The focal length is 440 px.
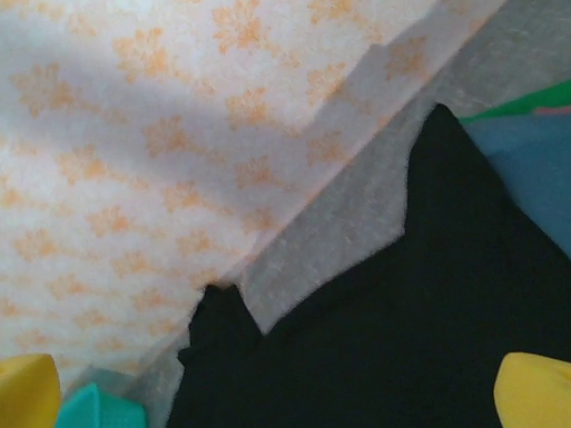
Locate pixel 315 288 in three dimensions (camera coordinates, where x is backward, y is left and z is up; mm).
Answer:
(-548, -37, -94)

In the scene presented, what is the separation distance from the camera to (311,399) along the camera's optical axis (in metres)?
0.49

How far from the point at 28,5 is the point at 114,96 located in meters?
0.10

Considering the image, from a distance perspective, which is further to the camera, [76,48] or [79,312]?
[79,312]

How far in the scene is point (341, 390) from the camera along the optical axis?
0.46 metres

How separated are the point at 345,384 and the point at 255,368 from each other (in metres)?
0.16

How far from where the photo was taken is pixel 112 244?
55.9 cm

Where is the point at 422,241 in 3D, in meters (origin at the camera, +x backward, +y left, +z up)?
(-0.358, -0.112, -0.023)

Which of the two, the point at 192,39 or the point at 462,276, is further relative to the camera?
the point at 192,39

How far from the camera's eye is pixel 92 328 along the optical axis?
0.69 meters

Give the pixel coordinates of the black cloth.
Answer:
(383, 381)

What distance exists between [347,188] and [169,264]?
27.6 centimetres

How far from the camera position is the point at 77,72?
383 mm

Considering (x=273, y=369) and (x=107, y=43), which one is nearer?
(x=107, y=43)

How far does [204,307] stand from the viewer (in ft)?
2.29

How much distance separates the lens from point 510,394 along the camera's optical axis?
9.0 cm

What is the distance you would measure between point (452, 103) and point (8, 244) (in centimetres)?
53.1

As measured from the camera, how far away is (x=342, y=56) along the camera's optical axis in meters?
0.46
